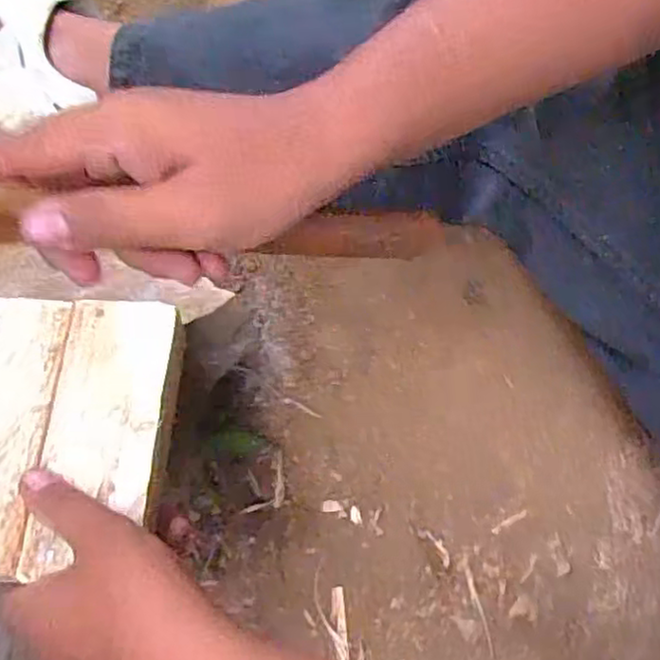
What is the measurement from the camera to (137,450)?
0.382 m

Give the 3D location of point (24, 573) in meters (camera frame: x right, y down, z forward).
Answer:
(-0.154, 0.123, 0.363)

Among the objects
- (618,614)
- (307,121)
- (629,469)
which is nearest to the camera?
(307,121)

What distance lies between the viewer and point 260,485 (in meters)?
0.581

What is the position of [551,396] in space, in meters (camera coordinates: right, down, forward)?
(0.209, 0.063, 0.626)

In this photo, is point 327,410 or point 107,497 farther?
point 327,410

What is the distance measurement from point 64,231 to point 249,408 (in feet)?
1.103

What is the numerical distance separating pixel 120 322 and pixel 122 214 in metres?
0.166

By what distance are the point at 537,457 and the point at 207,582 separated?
1.000 ft

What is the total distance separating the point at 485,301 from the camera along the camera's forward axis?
2.056 feet

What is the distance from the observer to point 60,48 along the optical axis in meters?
0.601

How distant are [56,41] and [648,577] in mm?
686

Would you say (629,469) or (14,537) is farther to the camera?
(629,469)

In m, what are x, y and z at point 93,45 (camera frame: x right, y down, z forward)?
(-0.198, -0.240, 0.585)

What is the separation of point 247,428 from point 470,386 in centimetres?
20.6

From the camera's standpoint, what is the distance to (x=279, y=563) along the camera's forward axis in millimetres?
564

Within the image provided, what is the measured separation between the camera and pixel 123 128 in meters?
0.256

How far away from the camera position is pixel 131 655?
30.9cm

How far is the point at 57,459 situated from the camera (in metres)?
0.387

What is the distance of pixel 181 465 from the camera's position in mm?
577

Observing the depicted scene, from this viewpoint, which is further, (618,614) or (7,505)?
(618,614)

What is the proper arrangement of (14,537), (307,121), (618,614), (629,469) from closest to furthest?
(307,121) → (14,537) → (618,614) → (629,469)

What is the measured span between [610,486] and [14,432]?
0.483 metres
